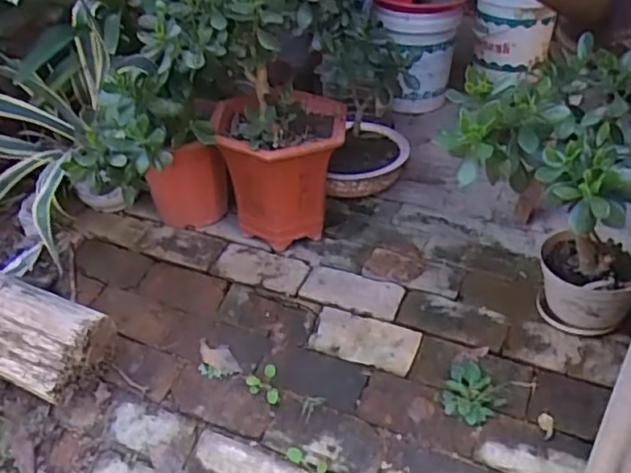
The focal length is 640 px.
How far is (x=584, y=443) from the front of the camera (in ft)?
3.947

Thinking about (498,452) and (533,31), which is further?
(533,31)

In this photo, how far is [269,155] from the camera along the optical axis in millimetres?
1416

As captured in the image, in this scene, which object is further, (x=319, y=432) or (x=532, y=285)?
(x=532, y=285)

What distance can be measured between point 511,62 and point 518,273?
1.121m

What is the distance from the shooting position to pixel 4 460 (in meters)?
1.301

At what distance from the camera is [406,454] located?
48.54 inches

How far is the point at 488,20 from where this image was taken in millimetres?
2279

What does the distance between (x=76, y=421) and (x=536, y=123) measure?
1103 mm

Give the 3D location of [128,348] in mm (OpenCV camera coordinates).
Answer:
(-437, 262, 1489)

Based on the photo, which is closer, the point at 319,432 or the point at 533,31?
the point at 319,432

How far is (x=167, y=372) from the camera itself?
1439mm

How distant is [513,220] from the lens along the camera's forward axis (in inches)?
68.41

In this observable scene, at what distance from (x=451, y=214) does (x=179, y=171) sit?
0.736m

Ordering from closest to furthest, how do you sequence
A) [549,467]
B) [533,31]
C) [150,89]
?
[549,467] < [150,89] < [533,31]

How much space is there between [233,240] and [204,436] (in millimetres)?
558

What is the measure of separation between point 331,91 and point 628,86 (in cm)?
96.3

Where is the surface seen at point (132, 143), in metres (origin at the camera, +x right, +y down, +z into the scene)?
(-0.383, -0.194, 1.334)

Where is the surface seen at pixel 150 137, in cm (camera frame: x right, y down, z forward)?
(-34.5, -20.6, 133.6)

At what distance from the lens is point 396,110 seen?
7.198ft

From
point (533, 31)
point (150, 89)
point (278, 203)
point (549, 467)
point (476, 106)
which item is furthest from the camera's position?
point (533, 31)

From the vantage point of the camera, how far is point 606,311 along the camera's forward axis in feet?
4.172

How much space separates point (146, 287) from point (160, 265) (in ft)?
0.234
